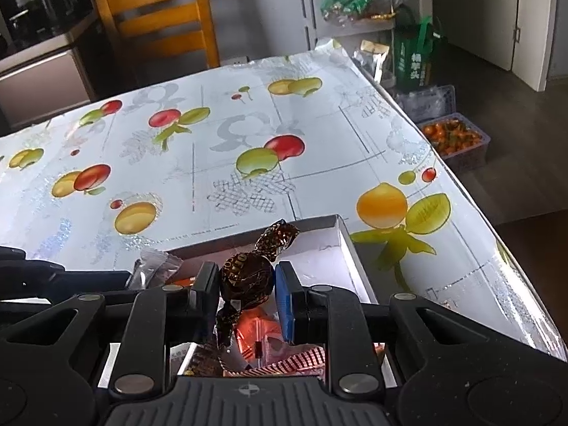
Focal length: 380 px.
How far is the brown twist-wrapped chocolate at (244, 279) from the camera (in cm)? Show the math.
True size ≈ 2.1 cm
Edges: (223, 265), (268, 295)
Apparent size = √((268 - 223)² + (295 - 265)²) = 54 px
Distance = focal length × true size / apparent size = 380 × 2.1 / 54 = 14.8 cm
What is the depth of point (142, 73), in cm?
145.9
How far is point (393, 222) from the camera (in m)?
0.354
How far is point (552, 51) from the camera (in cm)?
161.9
